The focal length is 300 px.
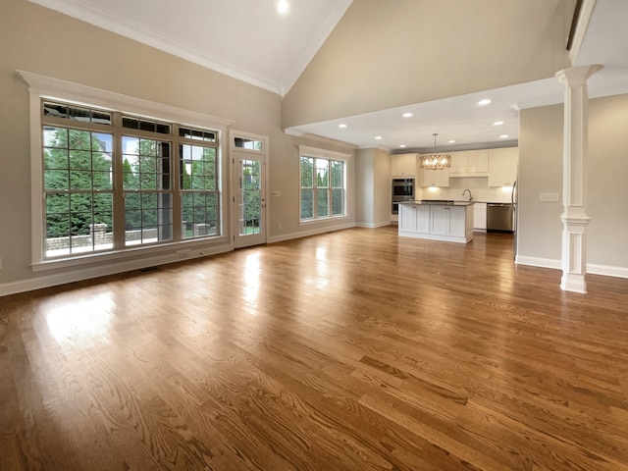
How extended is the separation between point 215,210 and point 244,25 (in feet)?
10.9

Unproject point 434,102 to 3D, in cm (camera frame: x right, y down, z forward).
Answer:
(198, -219, 502)

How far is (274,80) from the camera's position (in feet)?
22.1

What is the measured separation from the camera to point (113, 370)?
80.1 inches

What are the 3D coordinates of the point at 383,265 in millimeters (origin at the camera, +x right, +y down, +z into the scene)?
(1140, 493, 5008)

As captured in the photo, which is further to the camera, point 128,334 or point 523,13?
point 523,13

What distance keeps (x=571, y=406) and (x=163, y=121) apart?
5.92 m

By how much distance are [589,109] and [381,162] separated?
6.23 meters

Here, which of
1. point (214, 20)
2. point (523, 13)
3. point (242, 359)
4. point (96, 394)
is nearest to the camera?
point (96, 394)

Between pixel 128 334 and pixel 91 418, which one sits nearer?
pixel 91 418

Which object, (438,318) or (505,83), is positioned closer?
(438,318)

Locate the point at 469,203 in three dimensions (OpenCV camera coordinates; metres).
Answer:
(3.78, -0.78, 7.39)

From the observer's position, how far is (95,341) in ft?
8.00

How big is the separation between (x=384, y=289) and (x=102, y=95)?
15.3 ft

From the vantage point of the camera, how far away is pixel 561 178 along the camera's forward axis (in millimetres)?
4621

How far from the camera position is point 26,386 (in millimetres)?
1871

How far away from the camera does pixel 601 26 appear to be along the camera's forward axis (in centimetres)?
279

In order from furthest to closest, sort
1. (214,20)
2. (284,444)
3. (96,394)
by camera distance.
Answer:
(214,20)
(96,394)
(284,444)

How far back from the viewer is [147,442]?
144cm

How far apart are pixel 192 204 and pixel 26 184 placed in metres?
2.30

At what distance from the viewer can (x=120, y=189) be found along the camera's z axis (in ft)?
15.0

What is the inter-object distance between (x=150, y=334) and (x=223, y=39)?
16.6 feet

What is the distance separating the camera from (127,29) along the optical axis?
4430 millimetres
